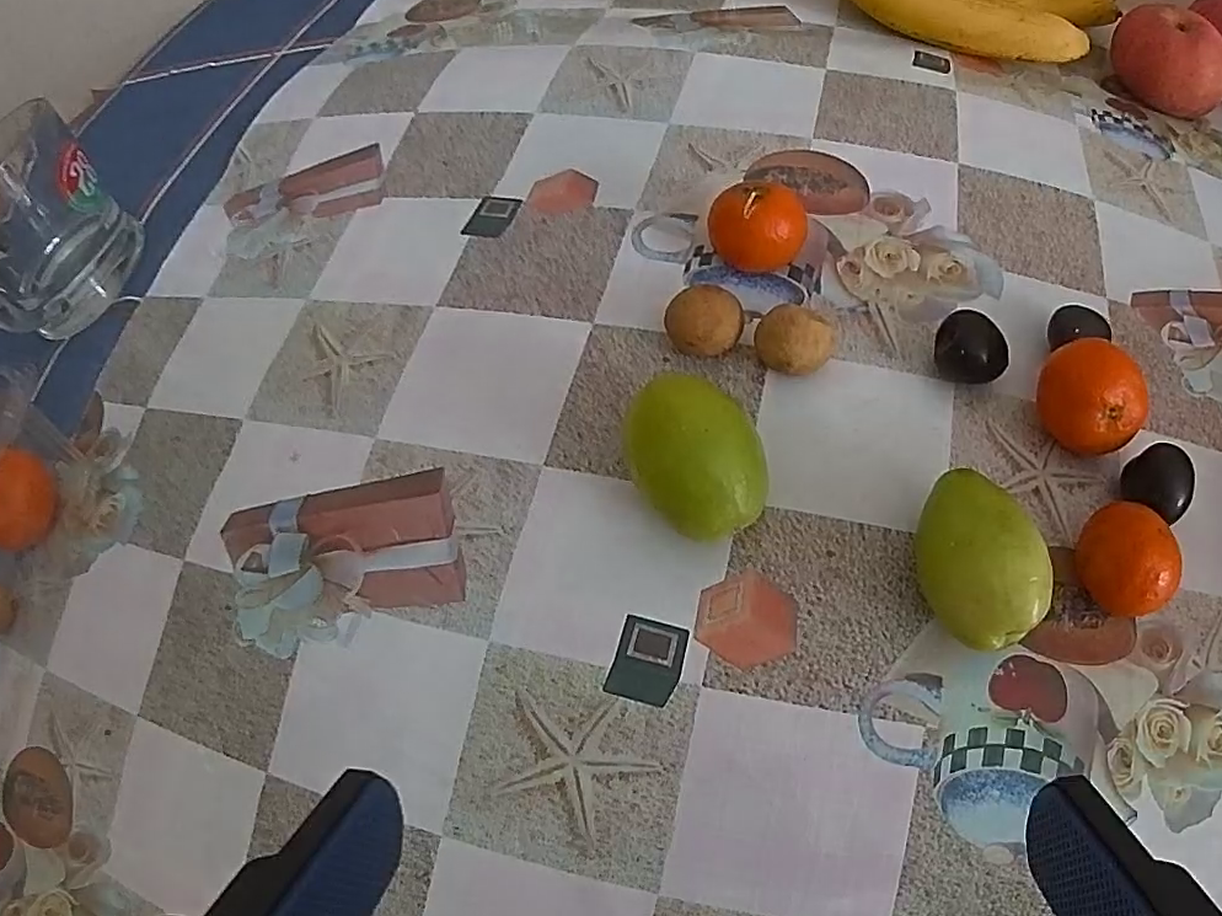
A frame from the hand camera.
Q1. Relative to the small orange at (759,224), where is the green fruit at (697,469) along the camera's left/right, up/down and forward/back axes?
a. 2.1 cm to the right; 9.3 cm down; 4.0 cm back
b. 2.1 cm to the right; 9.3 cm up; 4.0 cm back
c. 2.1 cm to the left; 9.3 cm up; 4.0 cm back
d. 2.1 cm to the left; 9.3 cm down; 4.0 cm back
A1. d

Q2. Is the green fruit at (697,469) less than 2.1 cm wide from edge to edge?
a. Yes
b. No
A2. b

